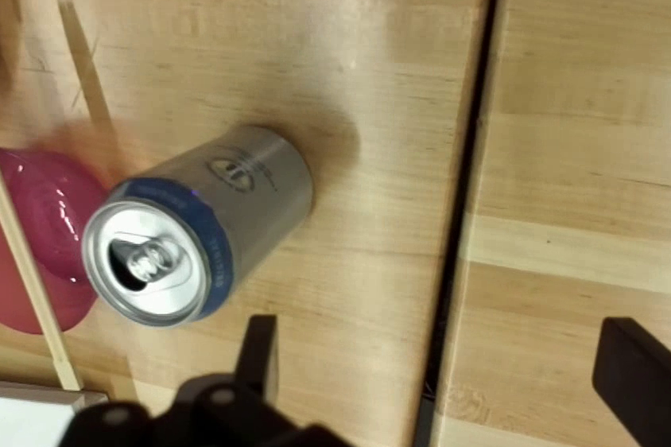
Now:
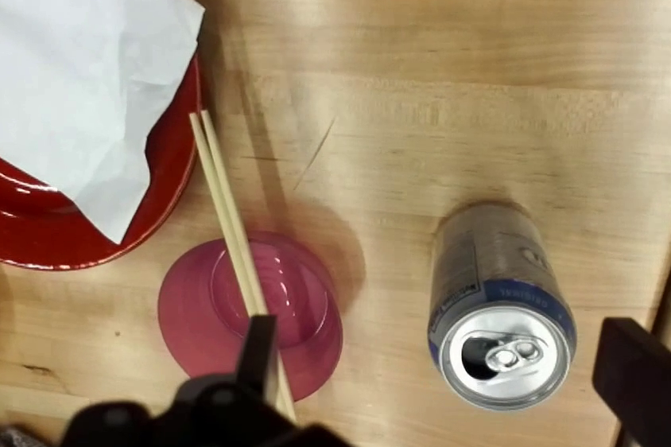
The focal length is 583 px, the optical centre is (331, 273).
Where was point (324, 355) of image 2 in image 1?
hidden
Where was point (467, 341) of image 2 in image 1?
[111, 243]
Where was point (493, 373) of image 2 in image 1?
[140, 283]
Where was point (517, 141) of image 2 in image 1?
[277, 57]
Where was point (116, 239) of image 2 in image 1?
out of view
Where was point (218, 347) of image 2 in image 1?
[9, 272]
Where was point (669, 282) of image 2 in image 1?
[454, 227]
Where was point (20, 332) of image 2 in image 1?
out of view
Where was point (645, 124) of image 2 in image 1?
[405, 40]
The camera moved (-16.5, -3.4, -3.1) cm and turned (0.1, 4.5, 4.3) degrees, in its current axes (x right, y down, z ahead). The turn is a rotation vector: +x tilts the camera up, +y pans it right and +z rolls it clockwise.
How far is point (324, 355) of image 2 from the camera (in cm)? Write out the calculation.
Match in image 1: hidden, so can't triangulate
Depth by eye ≈ 38.0 cm
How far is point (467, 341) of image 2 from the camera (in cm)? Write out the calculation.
Match in image 1: (111, 243)
Lens distortion: small
Corrected for the turn = (111, 243) rotated by (-0.1, -4.5, -4.3) degrees = (55, 262)
Parallax in x = 55 - 467 = -412 px
Pixels from centre = 55 - 331 = -276 px
Depth = (focal length * move right - pixels from centre * move ahead) / parallax = (583 * (-16.5) - (-276) * (-3.1)) / (-412) = (-9619.5 - 855.6) / (-412) = -10475.1 / (-412) = 25.4 cm
